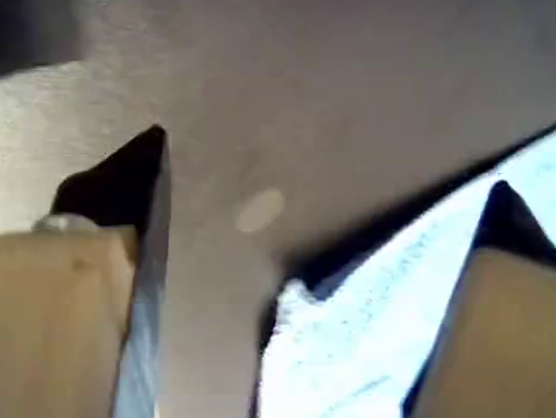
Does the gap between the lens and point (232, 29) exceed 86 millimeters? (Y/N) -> Y
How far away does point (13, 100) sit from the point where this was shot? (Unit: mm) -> about 116 millimeters
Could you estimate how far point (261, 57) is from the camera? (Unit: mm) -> about 143 millimeters
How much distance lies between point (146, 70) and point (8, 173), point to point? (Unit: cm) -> about 3.6 centimeters
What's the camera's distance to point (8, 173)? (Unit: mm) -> about 125 millimeters
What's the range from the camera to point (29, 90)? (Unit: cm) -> about 11.6 centimeters
